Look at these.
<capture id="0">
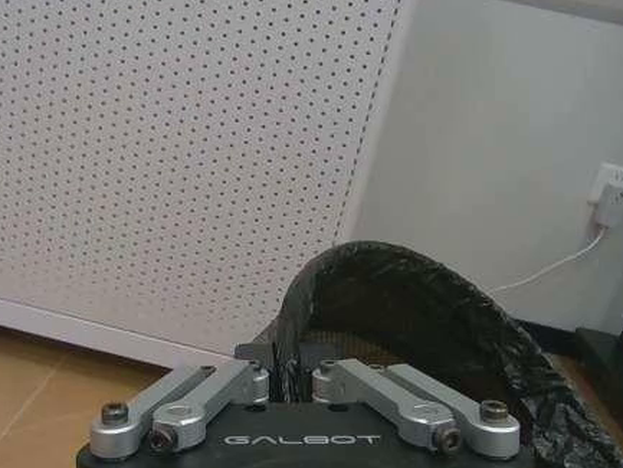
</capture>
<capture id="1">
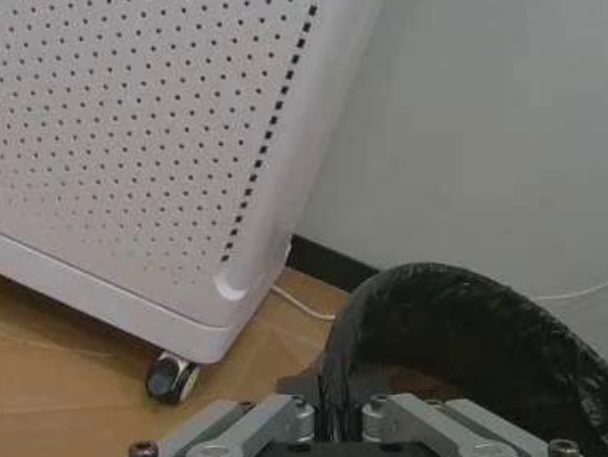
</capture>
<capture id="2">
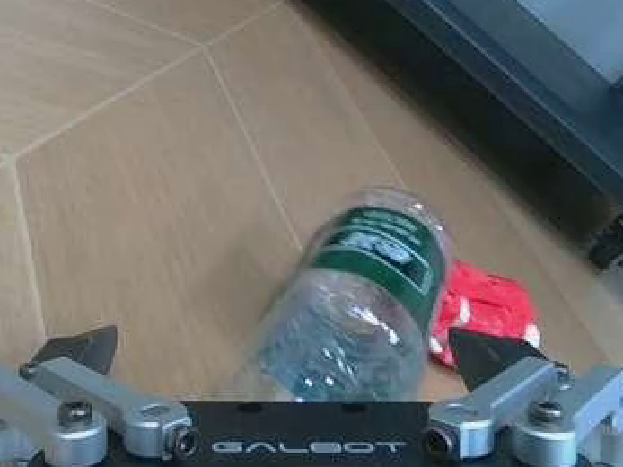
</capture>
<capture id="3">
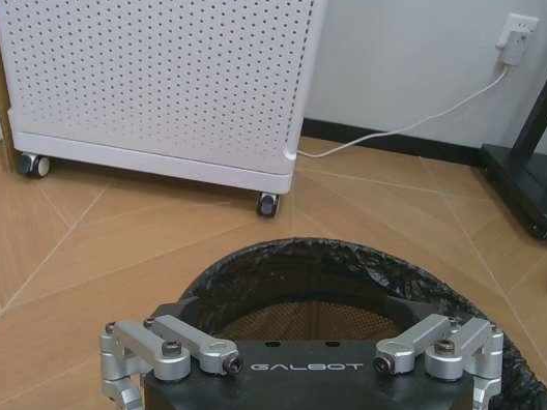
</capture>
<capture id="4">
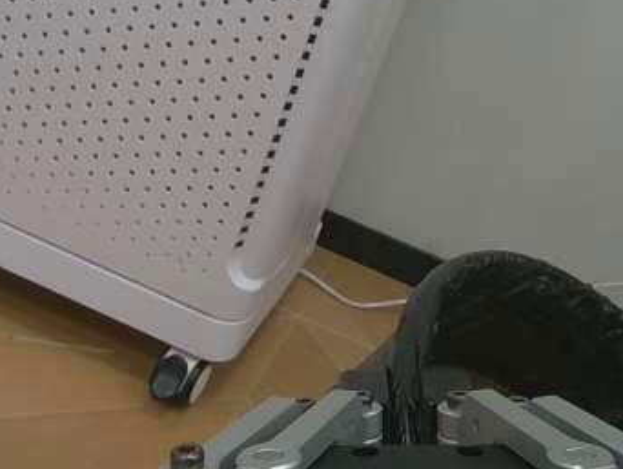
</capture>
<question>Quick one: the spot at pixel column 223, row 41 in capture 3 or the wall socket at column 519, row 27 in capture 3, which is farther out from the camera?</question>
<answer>wall socket at column 519, row 27 in capture 3</answer>
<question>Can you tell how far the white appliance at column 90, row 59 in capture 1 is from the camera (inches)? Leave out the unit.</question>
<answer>22</answer>
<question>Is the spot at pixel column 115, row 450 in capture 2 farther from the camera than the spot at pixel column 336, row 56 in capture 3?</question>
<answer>no</answer>
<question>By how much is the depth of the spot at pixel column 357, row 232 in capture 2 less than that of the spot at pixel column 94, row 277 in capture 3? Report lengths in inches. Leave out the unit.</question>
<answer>14</answer>
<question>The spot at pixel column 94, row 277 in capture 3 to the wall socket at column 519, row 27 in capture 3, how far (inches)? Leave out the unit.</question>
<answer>46</answer>
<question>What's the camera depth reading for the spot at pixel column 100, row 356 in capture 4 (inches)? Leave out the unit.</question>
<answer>27</answer>
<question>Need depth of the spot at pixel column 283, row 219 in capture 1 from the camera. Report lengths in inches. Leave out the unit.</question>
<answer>26</answer>
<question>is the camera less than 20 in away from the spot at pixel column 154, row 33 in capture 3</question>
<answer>no</answer>
